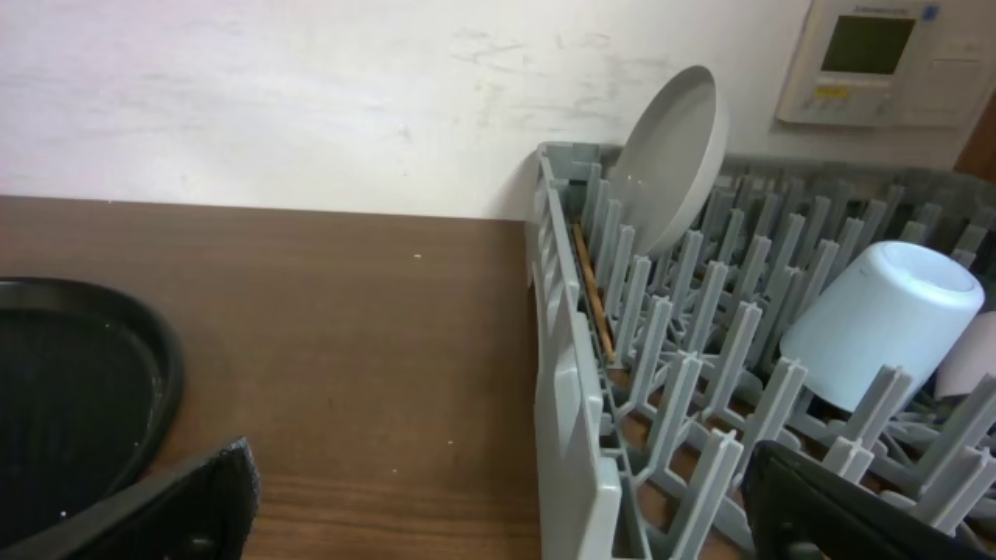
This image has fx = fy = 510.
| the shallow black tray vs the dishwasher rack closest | The dishwasher rack. |
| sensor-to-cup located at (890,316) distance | 26.5 cm. |
